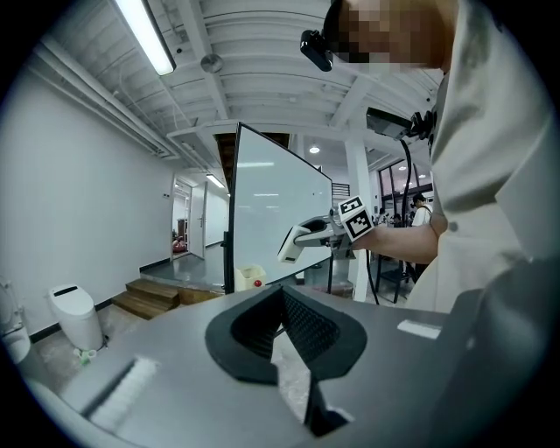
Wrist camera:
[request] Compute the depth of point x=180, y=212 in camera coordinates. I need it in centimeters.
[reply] 360.7
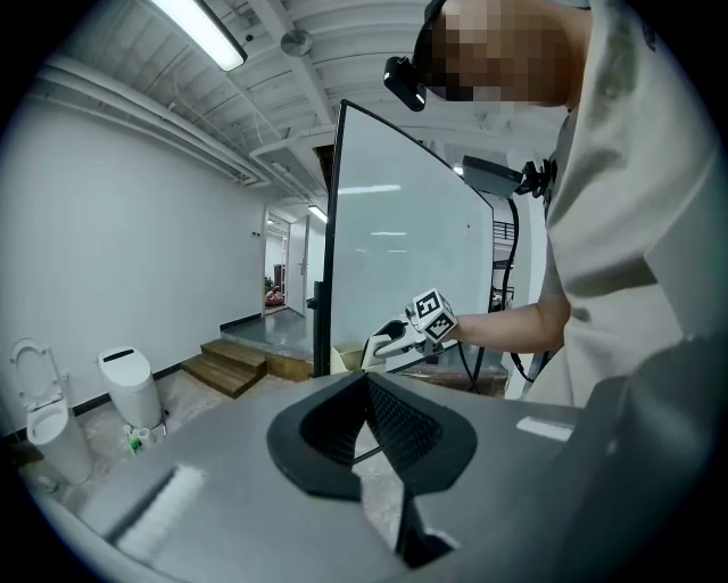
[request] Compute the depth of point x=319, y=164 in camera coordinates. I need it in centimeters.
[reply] 201.3
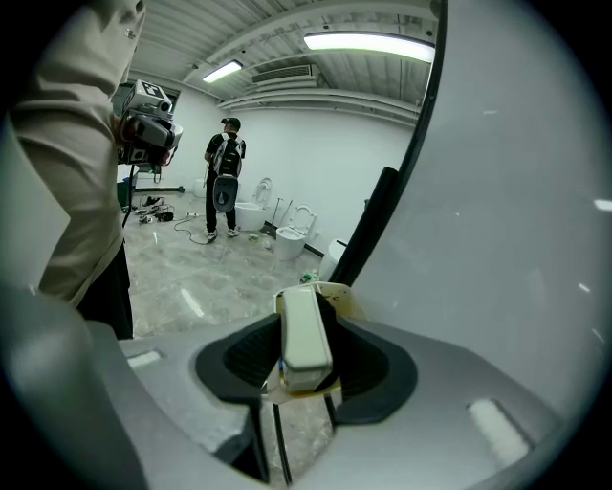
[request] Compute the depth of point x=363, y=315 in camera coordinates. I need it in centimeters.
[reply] 14.8
